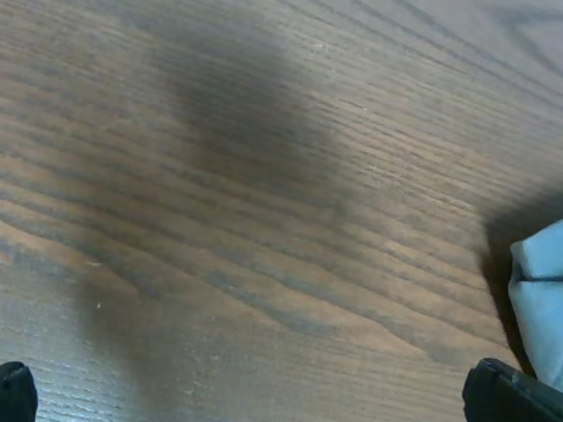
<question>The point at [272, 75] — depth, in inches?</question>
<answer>About 10.8in</answer>
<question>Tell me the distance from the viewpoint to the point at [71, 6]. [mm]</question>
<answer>About 246mm</answer>
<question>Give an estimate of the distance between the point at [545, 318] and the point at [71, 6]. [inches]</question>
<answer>About 12.7in</answer>
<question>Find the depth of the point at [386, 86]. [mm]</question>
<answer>About 298mm</answer>
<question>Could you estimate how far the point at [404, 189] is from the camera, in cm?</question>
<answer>About 28.2cm</answer>
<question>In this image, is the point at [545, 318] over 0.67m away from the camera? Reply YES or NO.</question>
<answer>NO</answer>
